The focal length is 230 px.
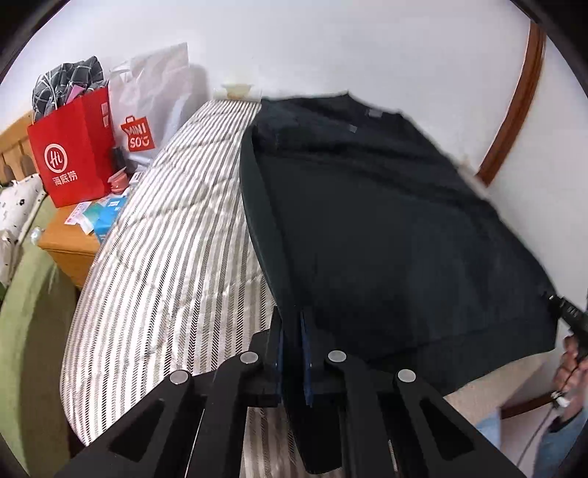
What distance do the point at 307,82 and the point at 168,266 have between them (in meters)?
0.551

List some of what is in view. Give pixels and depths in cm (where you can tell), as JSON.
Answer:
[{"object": "red paper bag", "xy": [70, 154]}, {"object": "white shopping bag", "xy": [147, 110], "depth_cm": 35.2}, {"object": "wooden nightstand", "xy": [70, 246]}, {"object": "white wall", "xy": [331, 44]}, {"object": "striped bed", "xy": [165, 239], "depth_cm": 18.2}]

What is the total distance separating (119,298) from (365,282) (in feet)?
0.657

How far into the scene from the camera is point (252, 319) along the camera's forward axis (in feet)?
0.510

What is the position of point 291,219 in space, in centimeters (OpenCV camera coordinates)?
(0.1, -3.4, 21.2)

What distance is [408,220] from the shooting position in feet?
0.790

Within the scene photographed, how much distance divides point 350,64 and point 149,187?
1.799 ft

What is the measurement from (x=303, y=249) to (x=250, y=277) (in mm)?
50

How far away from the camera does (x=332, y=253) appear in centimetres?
19.3

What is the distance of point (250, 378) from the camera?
0.232 feet

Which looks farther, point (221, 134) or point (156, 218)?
point (221, 134)

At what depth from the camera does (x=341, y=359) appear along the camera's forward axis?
0.249 ft

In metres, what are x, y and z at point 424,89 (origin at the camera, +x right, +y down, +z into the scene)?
(0.387, -0.475, 0.434)

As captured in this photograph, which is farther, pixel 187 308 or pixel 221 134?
pixel 221 134

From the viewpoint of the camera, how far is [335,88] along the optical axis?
46.5cm

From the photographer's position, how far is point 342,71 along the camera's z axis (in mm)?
426

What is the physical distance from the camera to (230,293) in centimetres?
16.4

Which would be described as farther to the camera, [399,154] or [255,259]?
[399,154]
